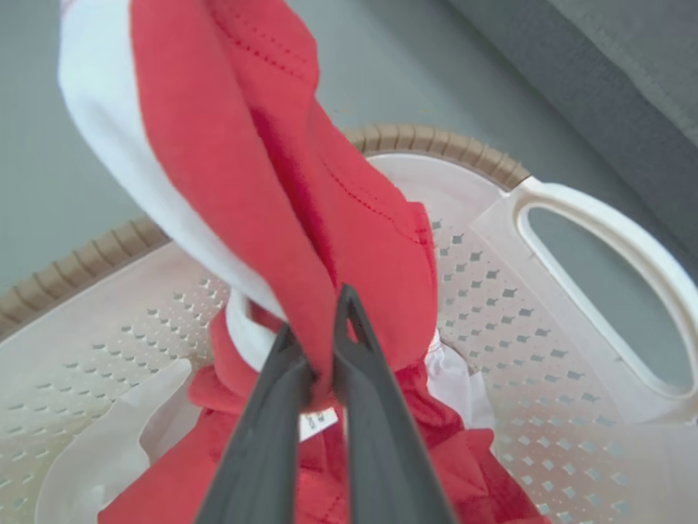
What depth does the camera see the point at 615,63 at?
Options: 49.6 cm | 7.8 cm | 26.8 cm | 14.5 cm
26.8 cm

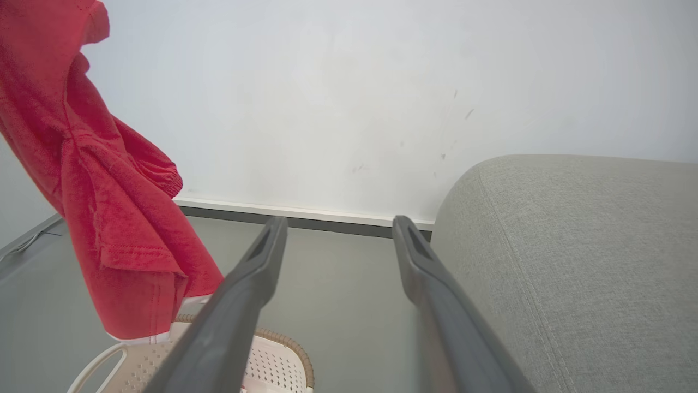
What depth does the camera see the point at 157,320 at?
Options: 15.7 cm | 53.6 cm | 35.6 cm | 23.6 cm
23.6 cm

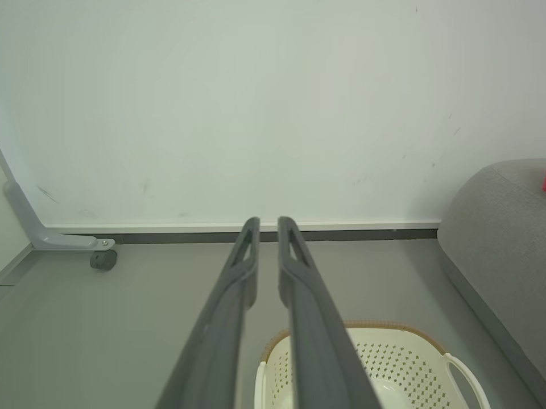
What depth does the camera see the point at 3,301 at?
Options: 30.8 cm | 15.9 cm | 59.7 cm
59.7 cm

